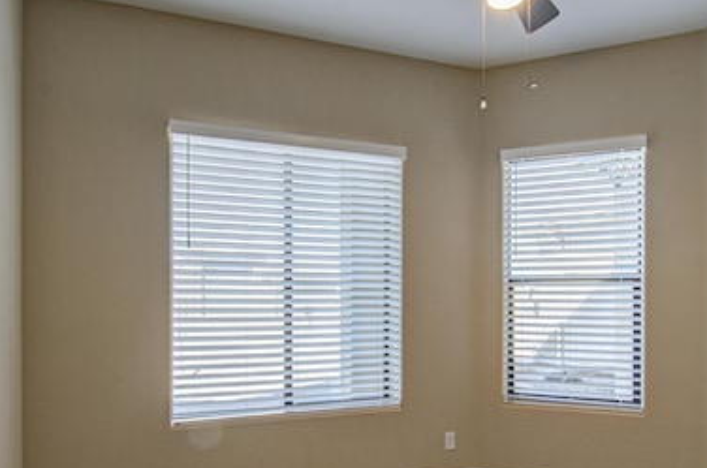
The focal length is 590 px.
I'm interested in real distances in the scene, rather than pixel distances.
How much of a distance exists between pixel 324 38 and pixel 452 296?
1841mm

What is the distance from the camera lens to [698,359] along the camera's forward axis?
344 cm

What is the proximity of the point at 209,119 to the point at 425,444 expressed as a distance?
2451 millimetres

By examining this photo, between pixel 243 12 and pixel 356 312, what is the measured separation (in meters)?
1.88

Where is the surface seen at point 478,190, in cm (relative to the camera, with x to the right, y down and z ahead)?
(87, -29, 410)

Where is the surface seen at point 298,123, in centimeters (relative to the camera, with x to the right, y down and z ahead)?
(-33, -66, 364)

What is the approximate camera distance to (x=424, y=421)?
12.5 ft

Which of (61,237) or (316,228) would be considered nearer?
(61,237)

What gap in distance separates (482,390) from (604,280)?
1.09m

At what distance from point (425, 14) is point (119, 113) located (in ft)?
5.82

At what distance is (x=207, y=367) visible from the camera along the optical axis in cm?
332

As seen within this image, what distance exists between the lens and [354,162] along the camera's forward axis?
3.80 m

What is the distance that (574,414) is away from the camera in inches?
145

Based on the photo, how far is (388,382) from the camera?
3792 mm

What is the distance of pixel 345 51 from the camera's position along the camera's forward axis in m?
3.82

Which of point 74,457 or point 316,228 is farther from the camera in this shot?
point 316,228

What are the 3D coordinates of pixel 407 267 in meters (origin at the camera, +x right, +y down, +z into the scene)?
(0.36, 0.23, 3.86)

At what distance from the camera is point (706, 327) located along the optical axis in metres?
3.43

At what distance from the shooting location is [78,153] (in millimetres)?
3159

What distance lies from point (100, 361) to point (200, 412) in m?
0.60

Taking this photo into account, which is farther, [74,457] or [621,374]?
[621,374]
